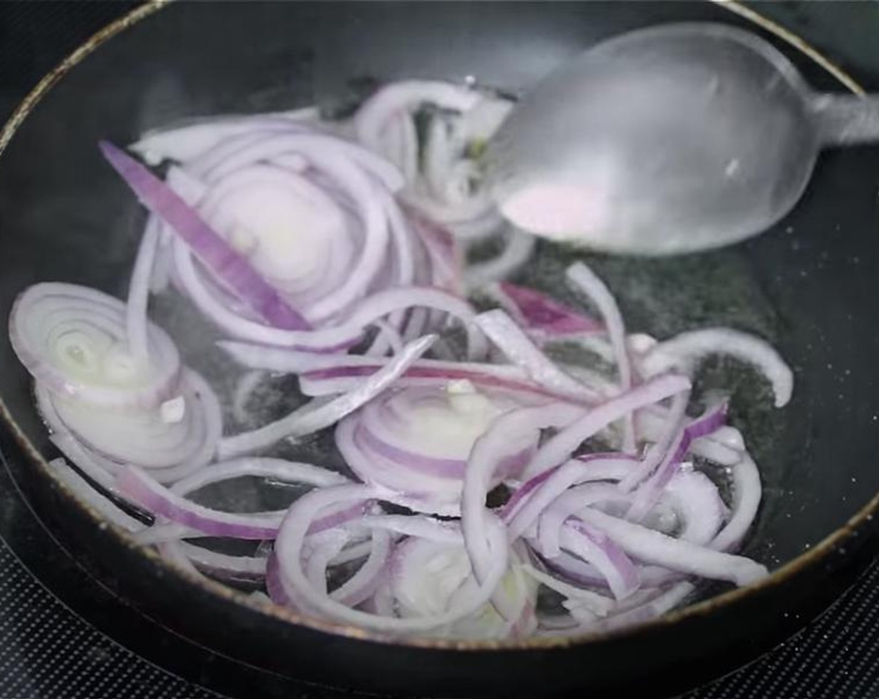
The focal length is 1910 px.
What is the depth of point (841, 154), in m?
0.452
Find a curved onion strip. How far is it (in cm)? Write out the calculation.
Position in the image: (211, 516)
Opposite edges: (120, 492), (360, 514)
Apparent span = sqrt((360 - 120)^2 + (514 - 492)^2) = 241 px
Physical span ≈ 5.0 cm
Distance = focal length * physical span / apparent span = 1910 * 5.0 / 241 = 39.6 cm
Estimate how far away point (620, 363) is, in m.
0.439
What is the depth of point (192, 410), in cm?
42.3
